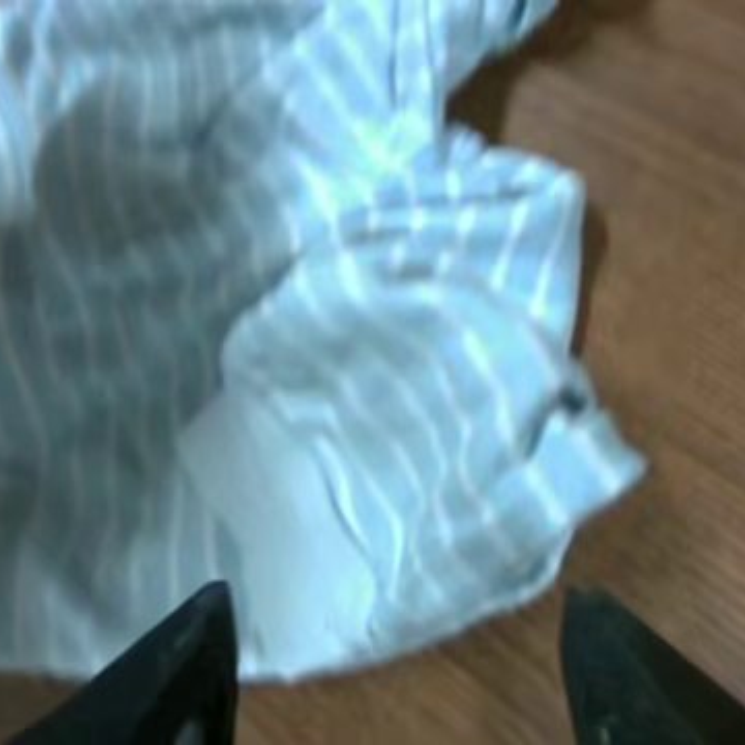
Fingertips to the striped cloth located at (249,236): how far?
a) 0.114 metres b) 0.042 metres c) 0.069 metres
a)
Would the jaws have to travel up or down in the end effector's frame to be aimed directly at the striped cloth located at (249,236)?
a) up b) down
a)
